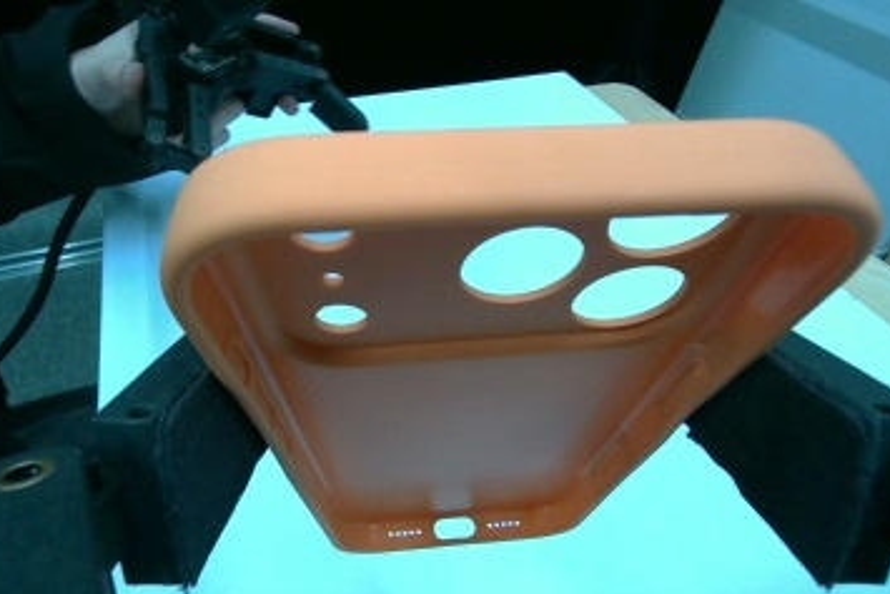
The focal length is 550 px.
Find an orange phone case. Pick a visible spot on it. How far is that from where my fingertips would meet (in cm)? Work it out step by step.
Where the fingertips would meet: pixel (475, 342), depth ≈ 11.2 cm
Orange phone case: pixel (505, 339), depth ≈ 7.9 cm
Ahead = object depth - fingertip depth = 7.9 - 11.2 = -3.3 cm
Right of the fingertips ≈ 0.2 cm
Down from the fingertips ≈ -0.3 cm
Distance = sqrt(ahead^2 + right^2 + down^2) = sqrt((-3.3)^2 + 0.2^2 + (-0.3)^2) = 3.3 cm
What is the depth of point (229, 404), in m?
0.078
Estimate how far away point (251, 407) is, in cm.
7.4
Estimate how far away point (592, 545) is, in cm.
26.1
